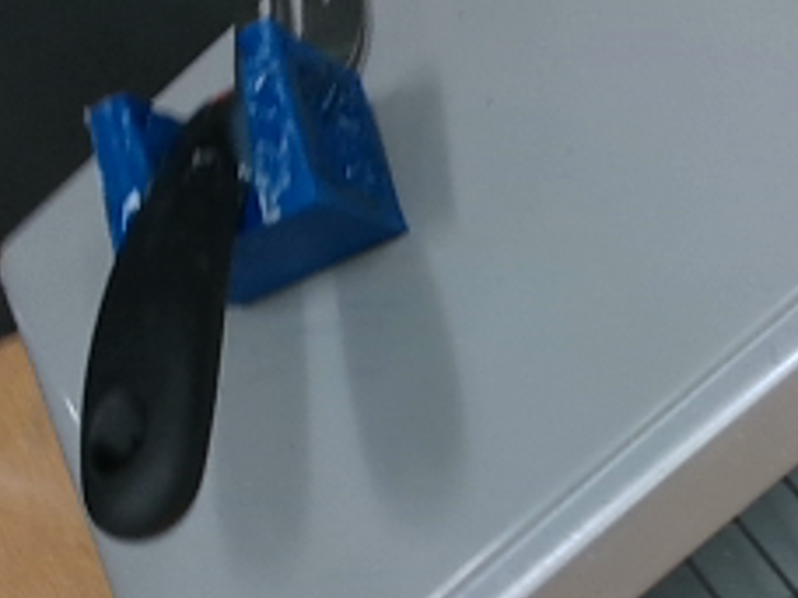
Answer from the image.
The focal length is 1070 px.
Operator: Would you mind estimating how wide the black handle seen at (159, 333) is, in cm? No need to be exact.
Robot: Approx. 2 cm.
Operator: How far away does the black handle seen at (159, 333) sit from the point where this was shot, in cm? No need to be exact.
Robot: Approx. 18 cm.
